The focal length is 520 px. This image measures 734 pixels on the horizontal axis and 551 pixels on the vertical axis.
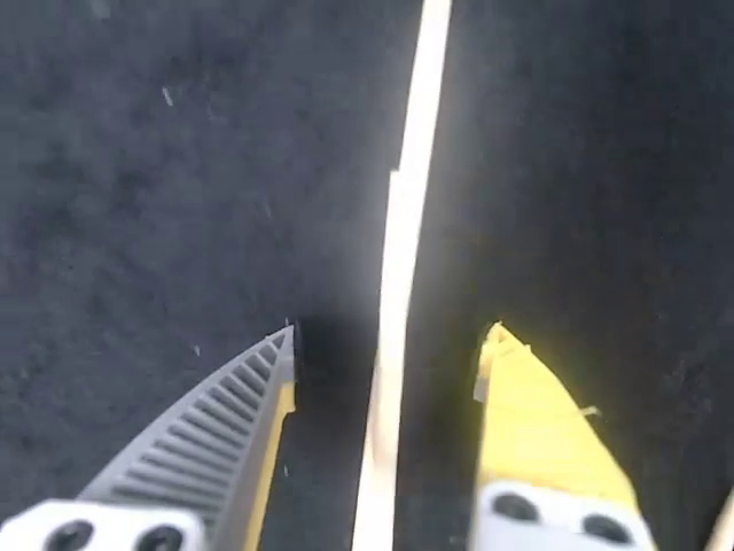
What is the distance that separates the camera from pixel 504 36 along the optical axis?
117 mm

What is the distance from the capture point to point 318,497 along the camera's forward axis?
0.507 ft

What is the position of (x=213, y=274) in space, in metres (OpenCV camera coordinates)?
(-0.036, 0.002, 0.134)

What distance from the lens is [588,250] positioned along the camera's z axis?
0.434 feet

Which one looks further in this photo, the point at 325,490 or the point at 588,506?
the point at 325,490

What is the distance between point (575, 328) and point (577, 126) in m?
0.05

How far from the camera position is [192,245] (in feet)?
0.43

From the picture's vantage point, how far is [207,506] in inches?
3.06

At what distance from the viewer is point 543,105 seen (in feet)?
0.40

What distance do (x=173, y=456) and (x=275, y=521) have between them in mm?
84

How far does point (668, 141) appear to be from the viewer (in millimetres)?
123

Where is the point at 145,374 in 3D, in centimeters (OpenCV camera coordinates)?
(-5.5, 2.8, 13.7)

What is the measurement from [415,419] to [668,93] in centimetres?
10.3

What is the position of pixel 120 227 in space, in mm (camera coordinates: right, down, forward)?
(-58, -10, 130)

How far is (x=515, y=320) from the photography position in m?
0.14

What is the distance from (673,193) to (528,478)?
84mm

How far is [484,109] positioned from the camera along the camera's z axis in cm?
12.2

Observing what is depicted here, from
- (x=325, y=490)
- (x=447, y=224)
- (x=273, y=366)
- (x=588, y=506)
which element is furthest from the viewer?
(x=325, y=490)

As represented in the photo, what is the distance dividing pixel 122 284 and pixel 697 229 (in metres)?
0.14

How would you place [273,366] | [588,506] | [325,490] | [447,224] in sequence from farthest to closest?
[325,490], [447,224], [273,366], [588,506]

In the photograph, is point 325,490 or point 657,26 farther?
point 325,490

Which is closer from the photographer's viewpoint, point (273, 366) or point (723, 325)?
point (273, 366)

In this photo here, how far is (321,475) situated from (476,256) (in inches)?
3.06
